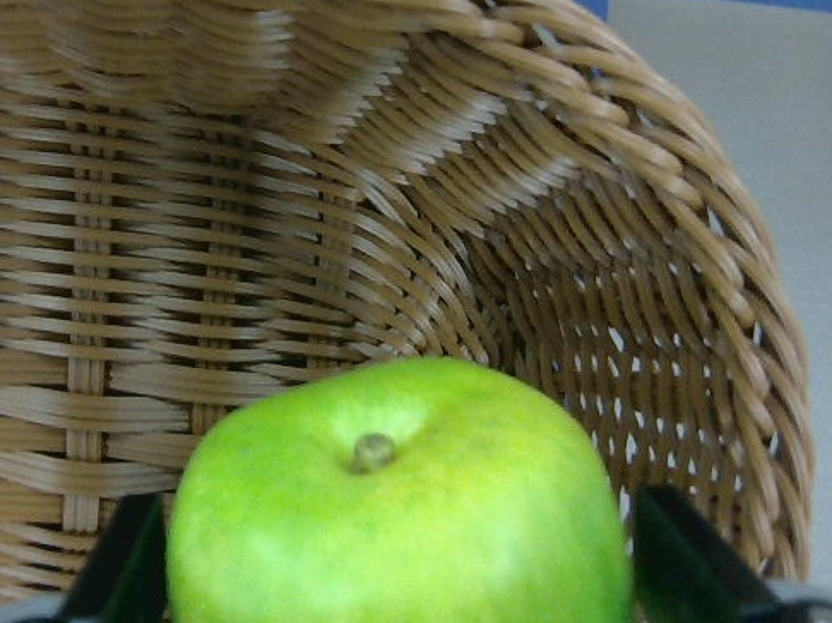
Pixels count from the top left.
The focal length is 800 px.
Query: how far should the hand go to the side and up or down to be in front of the green apple
Result: right: 0.001 m, up: 0.018 m
